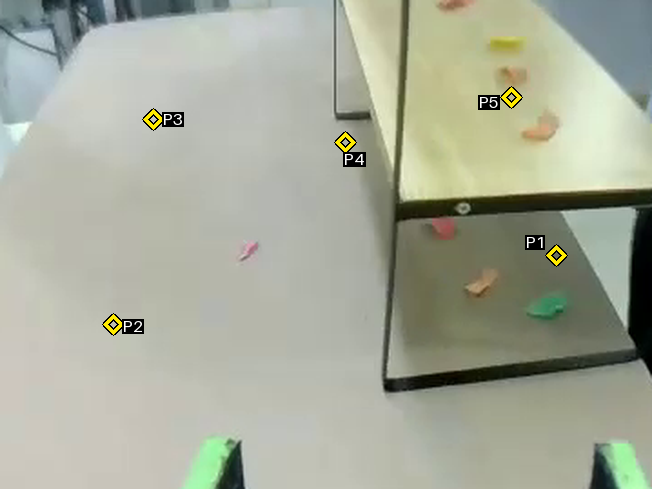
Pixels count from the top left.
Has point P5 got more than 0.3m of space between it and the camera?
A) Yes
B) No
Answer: A)
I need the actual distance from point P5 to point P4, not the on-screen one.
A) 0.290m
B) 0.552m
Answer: A)
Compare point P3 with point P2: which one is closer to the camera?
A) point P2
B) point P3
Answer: A)
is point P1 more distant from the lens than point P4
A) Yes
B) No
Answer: B)
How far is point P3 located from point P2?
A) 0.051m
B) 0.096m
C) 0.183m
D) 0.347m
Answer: D)
